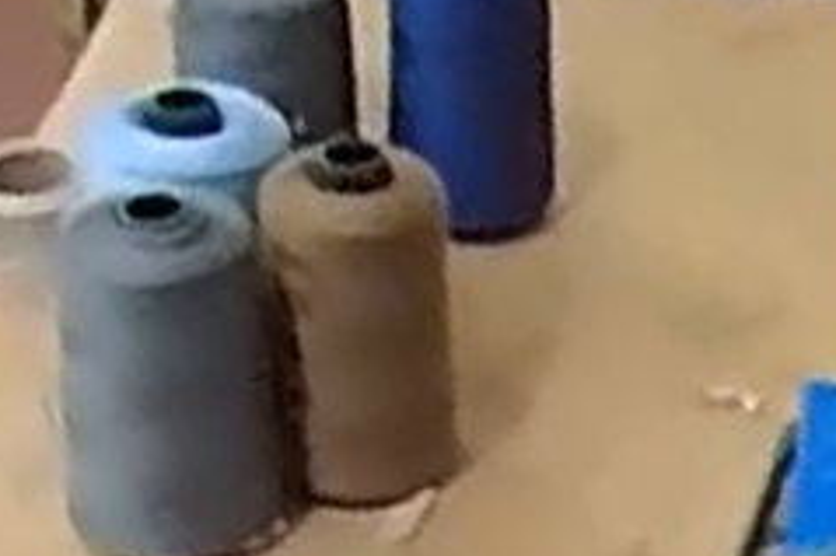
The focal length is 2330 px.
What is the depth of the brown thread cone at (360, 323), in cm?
76.7
